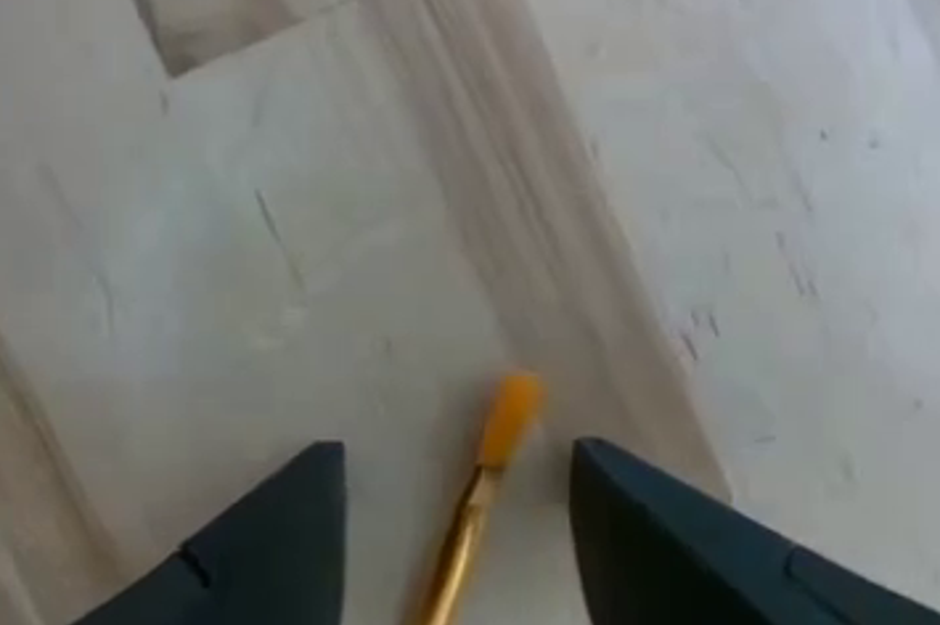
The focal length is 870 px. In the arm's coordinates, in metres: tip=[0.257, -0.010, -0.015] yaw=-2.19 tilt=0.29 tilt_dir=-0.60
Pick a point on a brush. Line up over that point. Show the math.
Brush: at (454, 549)
Spot straight below the gripper: (478, 482)
Error right in the image ≈ -0.003 m
Error up in the image ≈ -0.008 m
Image right, in the arm's axes = (cos(yaw), sin(yaw)) = (cos(-2.19), sin(-2.19)) = (-0.580, -0.814)
Image up, in the arm's axes = (-sin(yaw), cos(yaw)) = (0.814, -0.580)
Move = error right × image right + error up × image up = -0.003 × (-0.580, -0.814) + (-0.008) × (0.814, -0.580) = (-0.005, 0.007) m
Goal = tip + move = (0.257, -0.010) + (-0.005, 0.007) = (0.252, -0.003) m
Distance to move = √((-0.005)² + 0.007²) = 0.009 m
Lined up to begin with (within 0.02 m)? 0.009 < 0.02, so yes
